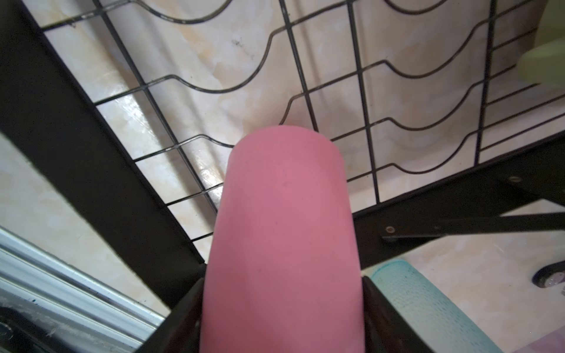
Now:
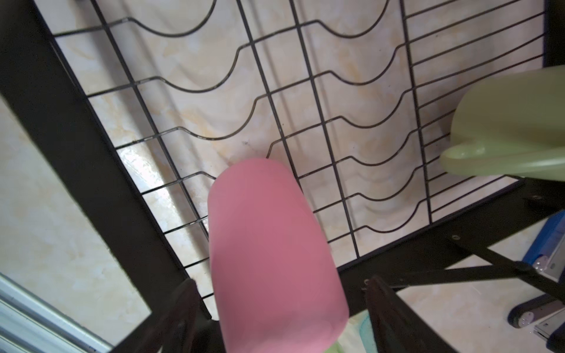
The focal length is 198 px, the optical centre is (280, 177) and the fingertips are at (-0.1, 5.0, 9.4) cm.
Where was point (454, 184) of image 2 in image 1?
[516, 113]
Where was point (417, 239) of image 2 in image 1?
[456, 183]
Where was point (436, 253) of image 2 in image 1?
[483, 197]
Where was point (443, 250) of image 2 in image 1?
[494, 194]
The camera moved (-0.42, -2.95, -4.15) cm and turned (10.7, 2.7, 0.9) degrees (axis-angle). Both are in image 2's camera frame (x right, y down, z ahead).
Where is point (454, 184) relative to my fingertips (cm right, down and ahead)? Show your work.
Same point in image 1: (516, 113)
Lens distortion: small, but non-square pixels can throw off triangulation
Depth by eye ≈ 23.6 cm
Right of the camera = (x - centre x) * depth / focal length = (454 - 280) * 23.6 / 198 = 20.7 cm
Down from the camera = (y - centre y) * depth / focal length = (184 - 177) * 23.6 / 198 = 0.8 cm
Offset = (right, down, depth) - fingertips = (20.7, 0.8, 23.6) - (-0.1, 5.0, 9.4) = (20.8, -4.2, 14.2) cm
Between the fingers? no
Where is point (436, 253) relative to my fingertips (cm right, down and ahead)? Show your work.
Same point in image 1: (483, 197)
Lens distortion: small
Corrected for the turn = (483, 197) rotated by (-10.7, -2.7, -0.9) degrees = (472, 231)
Disparity in x = 472 - 436 = 36 px
Pixels from centre = 472 - 280 = 192 px
Depth = (focal length * move right - pixels from centre * move ahead) / disparity = (198 * (-0.42) - 192 * (-4.15)) / 36 = (-83.16 - (-796.8)) / 36 = 713.64 / 36 = 19.8 cm
Right of the camera ≈ 15.6 cm
Down from the camera ≈ 7.1 cm
Offset = (right, down, depth) - fingertips = (15.6, 7.1, 19.8) - (-0.1, 5.0, 9.4) = (15.7, 2.1, 10.4) cm
Between the fingers? no
